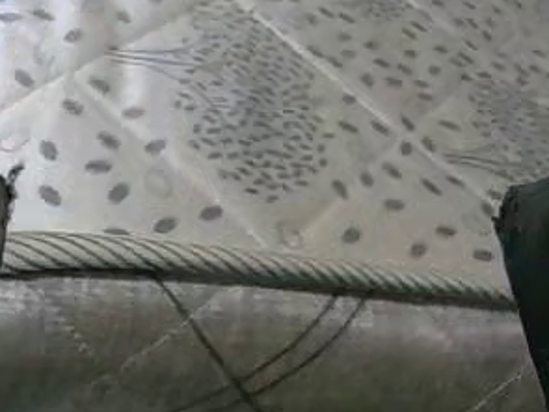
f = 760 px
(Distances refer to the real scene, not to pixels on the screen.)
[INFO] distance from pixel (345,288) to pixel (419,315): 3.0 cm.
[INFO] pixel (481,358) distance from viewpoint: 28.3 cm.
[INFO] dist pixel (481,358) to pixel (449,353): 1.4 cm.
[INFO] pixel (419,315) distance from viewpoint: 27.0 cm.
